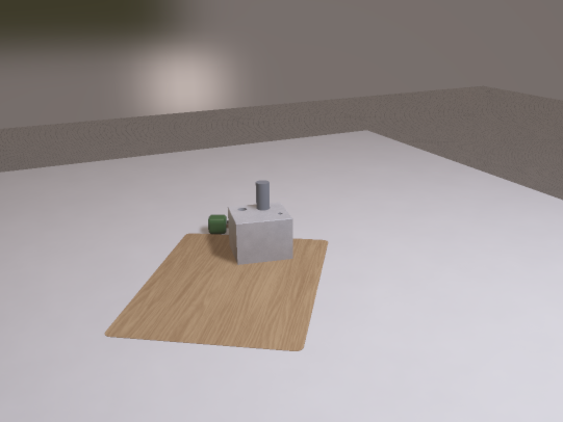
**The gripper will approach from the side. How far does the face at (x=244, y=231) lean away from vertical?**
0 deg

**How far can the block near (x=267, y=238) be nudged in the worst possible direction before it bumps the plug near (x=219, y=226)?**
36 mm

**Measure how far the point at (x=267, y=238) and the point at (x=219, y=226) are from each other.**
114 mm

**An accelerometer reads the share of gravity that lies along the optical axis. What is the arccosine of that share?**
70 deg

